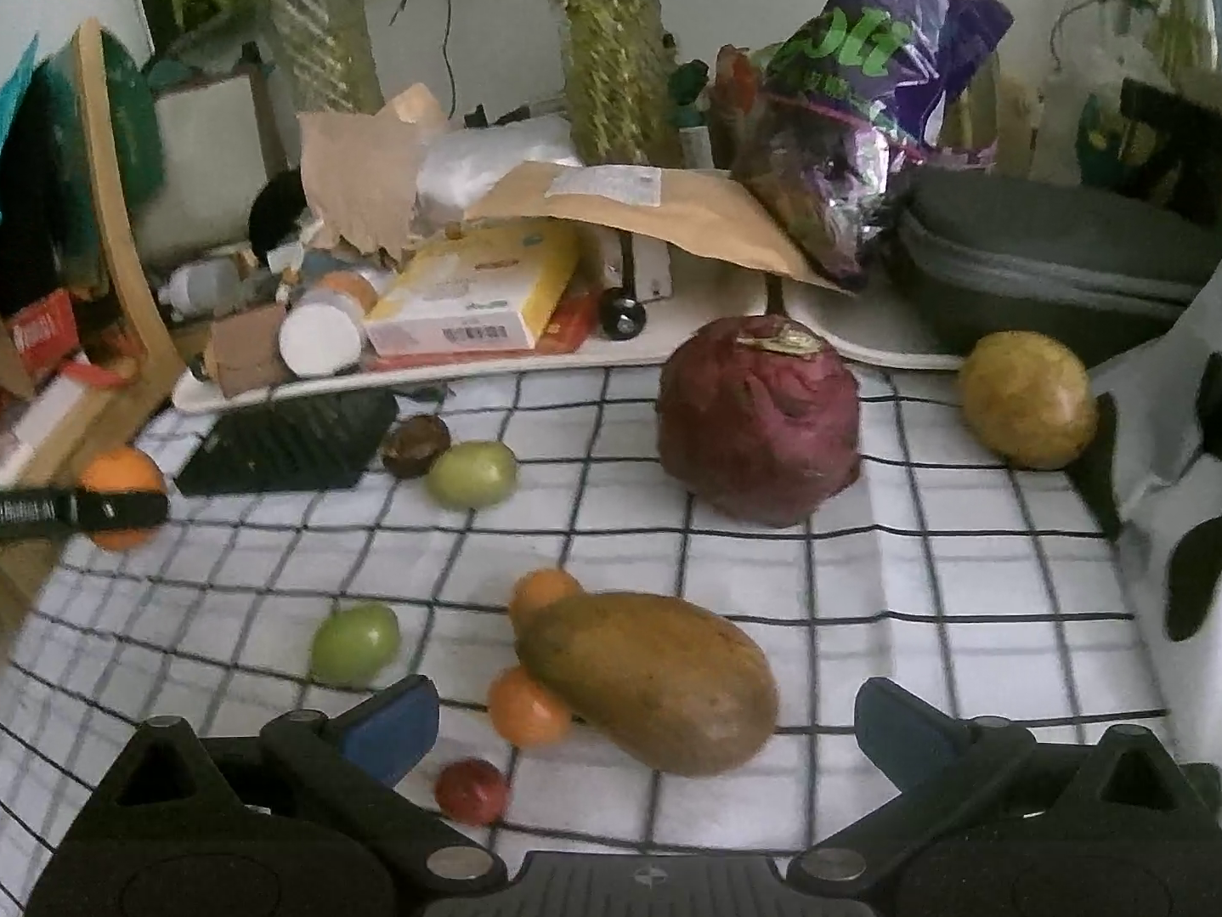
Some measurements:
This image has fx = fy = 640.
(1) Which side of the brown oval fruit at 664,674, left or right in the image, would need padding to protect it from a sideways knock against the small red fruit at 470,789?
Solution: Left
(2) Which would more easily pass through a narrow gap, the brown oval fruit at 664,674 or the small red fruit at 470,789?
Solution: The small red fruit
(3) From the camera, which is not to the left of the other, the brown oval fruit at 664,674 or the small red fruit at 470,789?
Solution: The brown oval fruit
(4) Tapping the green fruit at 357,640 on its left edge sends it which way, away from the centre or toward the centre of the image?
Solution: Toward the centre
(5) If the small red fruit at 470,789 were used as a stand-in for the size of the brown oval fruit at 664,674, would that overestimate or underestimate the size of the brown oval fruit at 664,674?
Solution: Underestimate
